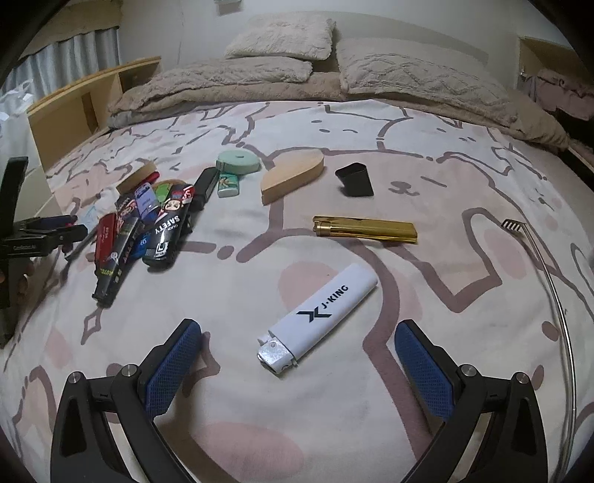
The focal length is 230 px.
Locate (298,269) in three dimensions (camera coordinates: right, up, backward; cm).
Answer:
(0.0, -0.8, -14.4)

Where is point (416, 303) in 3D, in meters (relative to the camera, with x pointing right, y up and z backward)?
(0.069, -0.028, -0.120)

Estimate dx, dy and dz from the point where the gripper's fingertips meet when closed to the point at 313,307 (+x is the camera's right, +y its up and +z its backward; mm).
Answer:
(6, 10, 13)

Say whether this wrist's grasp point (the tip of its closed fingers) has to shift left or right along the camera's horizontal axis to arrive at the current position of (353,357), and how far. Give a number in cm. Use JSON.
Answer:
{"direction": "right", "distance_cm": 2.5}

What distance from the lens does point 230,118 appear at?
1.403ft

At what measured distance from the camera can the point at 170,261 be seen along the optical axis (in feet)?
0.494

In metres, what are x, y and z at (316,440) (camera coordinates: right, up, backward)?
(0.007, -0.079, -0.075)

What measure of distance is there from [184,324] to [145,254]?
0.081 meters

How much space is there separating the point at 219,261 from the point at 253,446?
0.384 ft

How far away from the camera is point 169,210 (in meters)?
0.165

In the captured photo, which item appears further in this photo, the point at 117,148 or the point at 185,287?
the point at 117,148

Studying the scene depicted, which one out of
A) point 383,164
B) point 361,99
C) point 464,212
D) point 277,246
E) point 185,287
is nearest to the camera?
point 185,287

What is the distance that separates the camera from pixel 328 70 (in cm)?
63.7

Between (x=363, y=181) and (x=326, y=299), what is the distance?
0.128m

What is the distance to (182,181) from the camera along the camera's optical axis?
0.756 ft

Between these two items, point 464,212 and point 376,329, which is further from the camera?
point 464,212

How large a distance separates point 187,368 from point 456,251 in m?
0.190

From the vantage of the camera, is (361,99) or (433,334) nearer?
(433,334)

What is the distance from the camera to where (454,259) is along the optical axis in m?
0.141

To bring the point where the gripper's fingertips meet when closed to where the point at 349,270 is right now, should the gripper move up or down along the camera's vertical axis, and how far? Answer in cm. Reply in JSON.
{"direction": "up", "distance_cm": 2.8}

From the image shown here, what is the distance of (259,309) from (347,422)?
0.249 feet

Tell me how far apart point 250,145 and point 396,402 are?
0.337 m

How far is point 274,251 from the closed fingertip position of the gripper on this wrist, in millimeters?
51

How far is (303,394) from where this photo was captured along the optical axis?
0.091m

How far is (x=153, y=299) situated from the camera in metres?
0.130

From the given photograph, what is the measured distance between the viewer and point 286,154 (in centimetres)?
27.3

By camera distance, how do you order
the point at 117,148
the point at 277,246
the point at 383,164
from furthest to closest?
the point at 117,148 → the point at 383,164 → the point at 277,246
